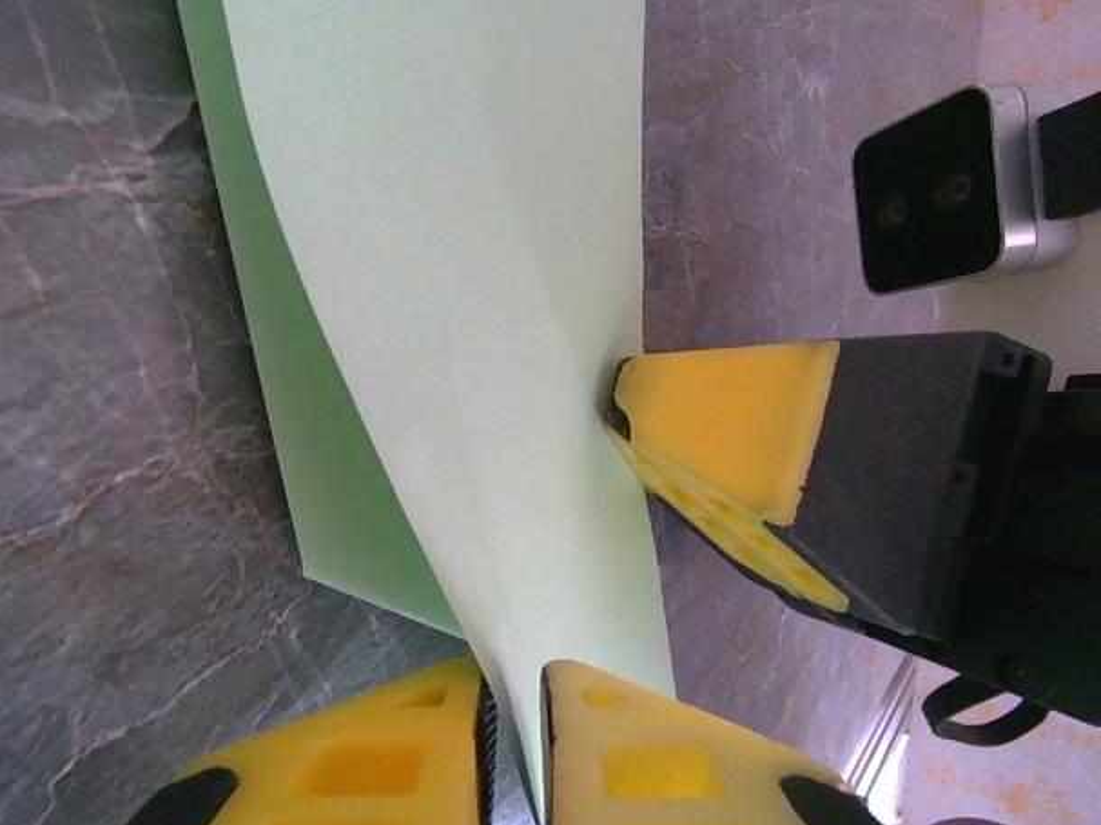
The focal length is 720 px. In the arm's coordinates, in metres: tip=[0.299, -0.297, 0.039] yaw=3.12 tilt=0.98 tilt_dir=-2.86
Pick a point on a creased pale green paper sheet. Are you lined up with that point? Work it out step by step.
Creased pale green paper sheet: pixel (450, 144)
Where the gripper would land if it went straight down: (383, 647)
Offset right in the picture ~ 0.017 m
Offset up in the picture ~ 0.074 m
Picture right, in the arm's axes = (cos(yaw), sin(yaw)) = (cos(3.12), sin(3.12)) = (-1.000, 0.022)
Picture up, in the arm's axes = (-sin(yaw), cos(yaw)) = (-0.022, -1.000)
Move = offset right * picture right + offset up * picture up = 0.017 * (-1.000, 0.022) + 0.074 * (-0.022, -1.000) = (-0.019, -0.074) m
Target = tip + move = (0.299, -0.297) + (-0.019, -0.074) = (0.280, -0.371) m
Distance to move = sqrt((-0.019)**2 + (-0.074)**2) = 0.076 m
Lined up (within 0.02 m)? 0.076 >= 0.02, so no
